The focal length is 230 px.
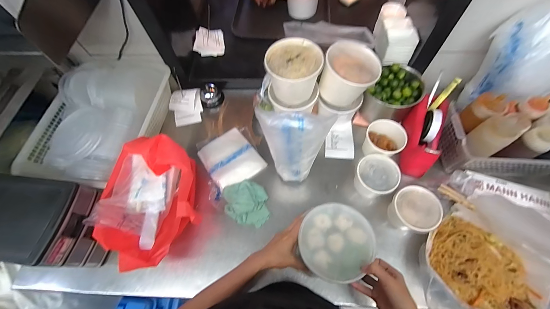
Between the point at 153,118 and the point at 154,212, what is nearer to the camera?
the point at 154,212

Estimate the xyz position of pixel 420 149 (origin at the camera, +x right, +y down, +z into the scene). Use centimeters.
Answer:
(34.6, -1.1, 55.7)

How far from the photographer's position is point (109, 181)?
50.1 cm

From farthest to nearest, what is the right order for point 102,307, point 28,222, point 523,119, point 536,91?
point 102,307 → point 536,91 → point 523,119 → point 28,222

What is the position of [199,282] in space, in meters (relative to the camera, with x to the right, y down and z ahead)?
(-0.173, 0.295, 0.537)

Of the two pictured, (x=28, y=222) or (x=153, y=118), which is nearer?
(x=28, y=222)

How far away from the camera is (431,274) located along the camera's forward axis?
46.4 cm

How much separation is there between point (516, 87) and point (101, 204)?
0.95 metres

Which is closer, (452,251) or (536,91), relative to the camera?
(452,251)

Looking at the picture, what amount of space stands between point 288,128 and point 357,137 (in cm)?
36.0

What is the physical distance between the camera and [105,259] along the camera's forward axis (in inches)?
22.07

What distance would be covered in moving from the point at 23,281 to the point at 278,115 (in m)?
0.72

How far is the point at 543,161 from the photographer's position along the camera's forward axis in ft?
1.72

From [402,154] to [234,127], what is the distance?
479 millimetres

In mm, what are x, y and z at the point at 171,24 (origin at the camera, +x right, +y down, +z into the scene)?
(-329, -415, 744)

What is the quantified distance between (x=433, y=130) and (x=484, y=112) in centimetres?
9.8

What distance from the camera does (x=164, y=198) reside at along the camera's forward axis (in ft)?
1.68

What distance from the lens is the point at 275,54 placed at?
1.839ft

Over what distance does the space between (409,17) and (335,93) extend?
1.155ft

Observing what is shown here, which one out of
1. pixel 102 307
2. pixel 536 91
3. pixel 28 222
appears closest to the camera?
pixel 28 222

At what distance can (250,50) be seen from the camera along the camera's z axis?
2.681 ft

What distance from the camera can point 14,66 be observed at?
58.1 centimetres

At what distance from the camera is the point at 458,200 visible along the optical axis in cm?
47.8
